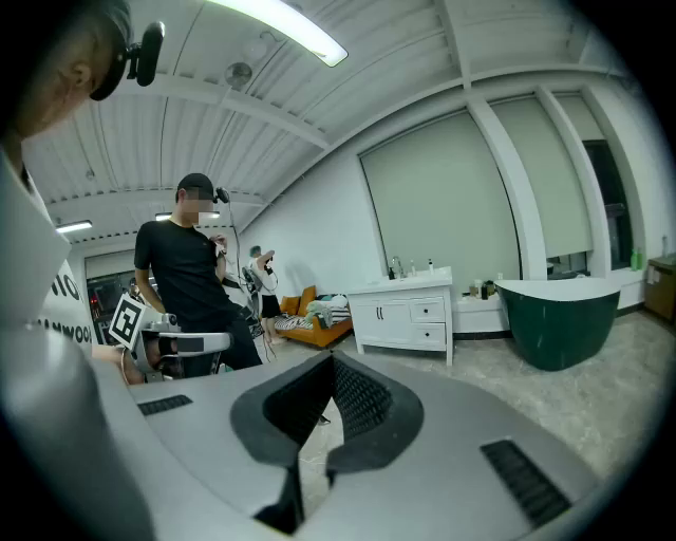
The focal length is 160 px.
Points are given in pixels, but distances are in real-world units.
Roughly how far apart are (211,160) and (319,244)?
6.692ft

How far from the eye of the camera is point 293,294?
9.994 feet

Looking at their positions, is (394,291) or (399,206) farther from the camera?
(399,206)

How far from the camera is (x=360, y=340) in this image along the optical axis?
1672 mm

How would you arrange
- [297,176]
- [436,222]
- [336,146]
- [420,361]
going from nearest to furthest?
[420,361]
[436,222]
[336,146]
[297,176]

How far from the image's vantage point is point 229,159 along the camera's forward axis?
1731 millimetres

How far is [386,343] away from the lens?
1.480 m

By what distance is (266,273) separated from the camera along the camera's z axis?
230.5 centimetres

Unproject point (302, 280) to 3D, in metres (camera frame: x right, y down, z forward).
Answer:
(-0.605, 0.146, 2.812)

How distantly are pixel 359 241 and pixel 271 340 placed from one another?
2.068m

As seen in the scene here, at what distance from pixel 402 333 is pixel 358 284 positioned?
2.997ft

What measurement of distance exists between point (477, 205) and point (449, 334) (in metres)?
1.351

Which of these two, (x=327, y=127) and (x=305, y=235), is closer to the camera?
(x=327, y=127)

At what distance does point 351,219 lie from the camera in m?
2.050

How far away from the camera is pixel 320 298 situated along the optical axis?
2.485 metres

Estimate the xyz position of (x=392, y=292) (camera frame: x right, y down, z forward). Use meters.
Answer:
(0.503, 0.178, 1.376)

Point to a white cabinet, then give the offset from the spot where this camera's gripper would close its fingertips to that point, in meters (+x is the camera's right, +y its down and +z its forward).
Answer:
[408, 317], offset (0.644, 0.347, 1.206)

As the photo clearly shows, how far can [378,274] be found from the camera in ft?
6.320
